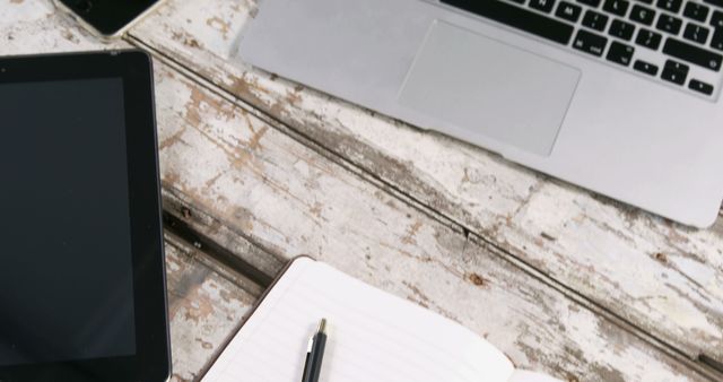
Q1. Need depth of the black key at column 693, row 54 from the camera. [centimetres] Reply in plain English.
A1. Approximately 77.8 cm.

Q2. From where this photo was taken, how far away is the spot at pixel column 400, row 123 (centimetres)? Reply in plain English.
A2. Depth: 80.4 cm.

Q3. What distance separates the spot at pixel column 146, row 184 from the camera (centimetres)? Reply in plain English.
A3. It's about 74.0 cm away.

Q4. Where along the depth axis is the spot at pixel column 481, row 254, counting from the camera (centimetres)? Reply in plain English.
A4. Approximately 77.0 cm.

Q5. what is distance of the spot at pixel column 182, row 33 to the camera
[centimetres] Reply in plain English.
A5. Close to 83.0 cm.

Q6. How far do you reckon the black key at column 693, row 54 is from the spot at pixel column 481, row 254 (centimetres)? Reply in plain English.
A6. I'd say 19.7 cm.

